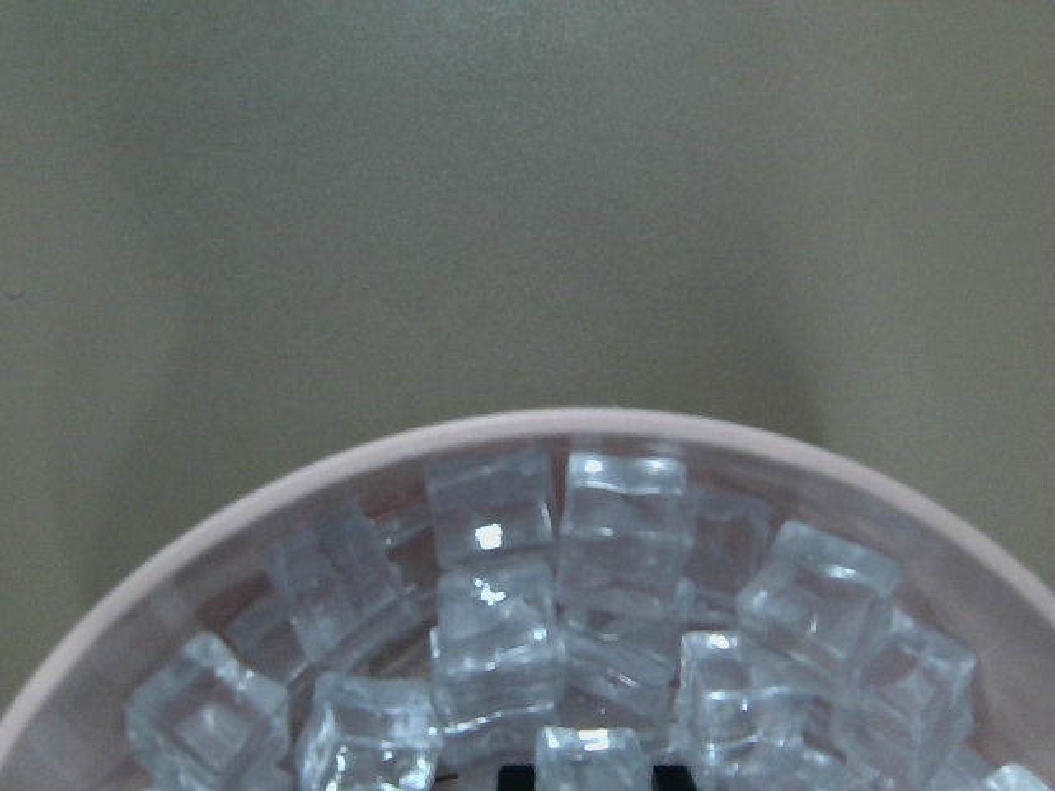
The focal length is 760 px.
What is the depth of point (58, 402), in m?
0.204
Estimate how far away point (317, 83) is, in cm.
20.1
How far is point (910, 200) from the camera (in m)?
0.206
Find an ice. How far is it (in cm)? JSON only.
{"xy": [371, 737], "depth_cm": 15.4}
